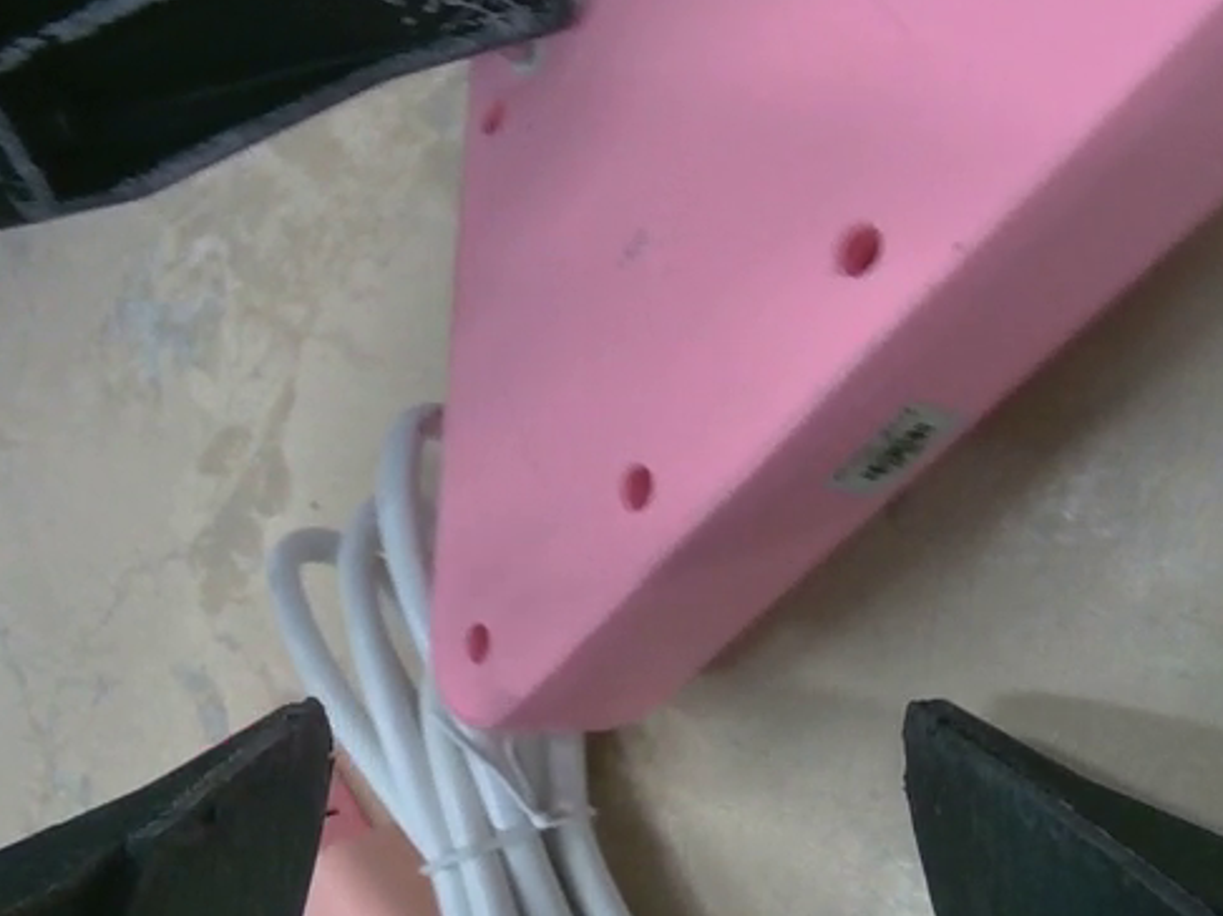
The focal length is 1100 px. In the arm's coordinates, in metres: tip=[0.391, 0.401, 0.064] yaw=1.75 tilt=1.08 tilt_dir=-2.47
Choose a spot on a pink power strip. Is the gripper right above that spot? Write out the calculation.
Pink power strip: pixel (874, 132)
Where the gripper would land: (799, 711)
Offset right in the image: about 0.044 m
Offset up in the image: about 0.068 m
Image right, in the arm's axes = (cos(yaw), sin(yaw)) = (cos(1.75), sin(1.75)) = (-0.178, 0.984)
Image up, in the arm's axes = (-sin(yaw), cos(yaw)) = (-0.984, -0.178)
Move = offset right * image right + offset up * image up = 0.044 * (-0.178, 0.984) + 0.068 * (-0.984, -0.178) = (-0.075, 0.031) m
New position = tip + move = (0.391, 0.401) + (-0.075, 0.031) = (0.316, 0.432) m
Distance to move = sqrt((-0.075)^2 + 0.031^2) = 0.081 m
Lined up (within 0.02 m)? 0.081 >= 0.02, so no
